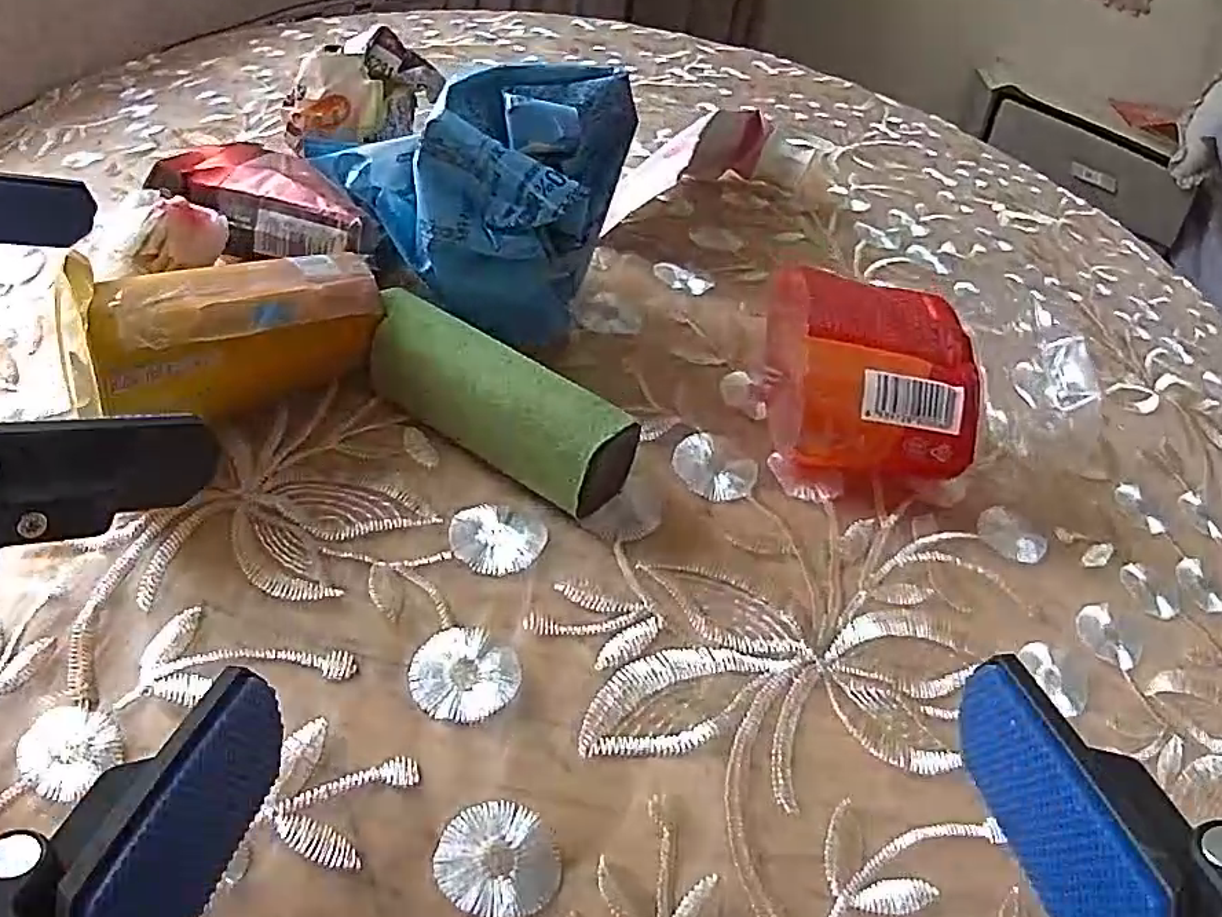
Question: Compared to the green tube at [541, 430], does the nightstand at [1069, 138] lie to the left or the right in this wrist-camera image?
Answer: right

Question: Check this for me: is the green tube at [541, 430] wider than 1 centimeter?
Answer: yes

Question: Which way in the image, up or down, should the robot move the nightstand at [1069, 138] to put it at the green tube at [541, 430]?
Answer: down

Question: With the green tube at [541, 430] as the destination, does the nightstand at [1069, 138] travel closer to the camera or farther from the camera?
Answer: closer

